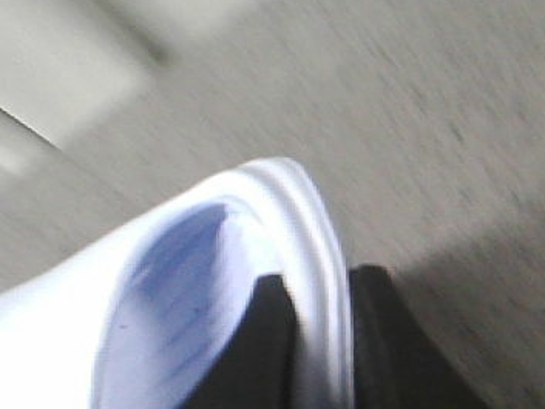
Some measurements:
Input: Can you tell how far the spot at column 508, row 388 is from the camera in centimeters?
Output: 23.7 centimeters
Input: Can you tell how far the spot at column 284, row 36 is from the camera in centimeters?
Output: 42.7 centimeters
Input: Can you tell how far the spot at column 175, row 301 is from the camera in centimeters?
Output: 16.4 centimeters
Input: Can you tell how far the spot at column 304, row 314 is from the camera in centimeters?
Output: 10.0 centimeters
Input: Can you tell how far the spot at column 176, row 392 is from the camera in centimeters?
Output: 15.6 centimeters
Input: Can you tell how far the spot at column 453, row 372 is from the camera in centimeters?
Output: 8.6 centimeters
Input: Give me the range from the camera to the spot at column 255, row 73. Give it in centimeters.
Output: 42.7 centimeters
